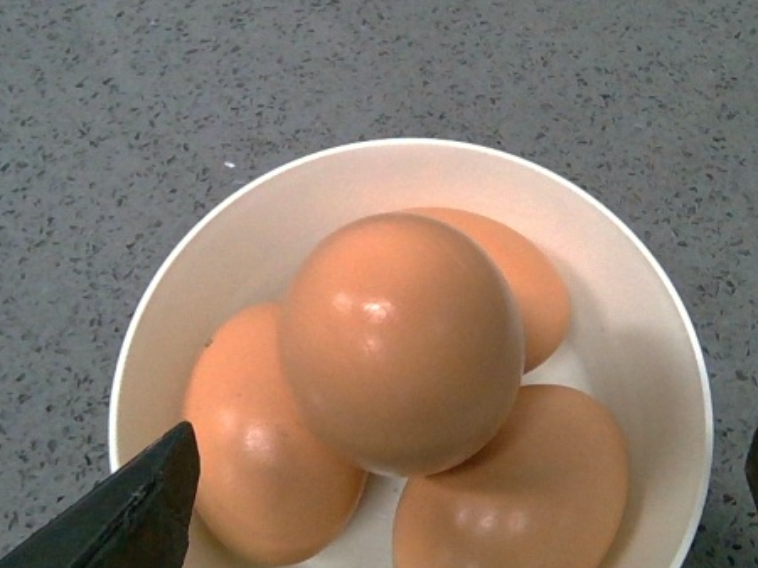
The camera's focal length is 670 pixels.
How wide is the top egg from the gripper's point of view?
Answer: around 39 mm
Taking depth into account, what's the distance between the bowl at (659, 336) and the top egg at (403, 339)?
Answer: around 67 mm
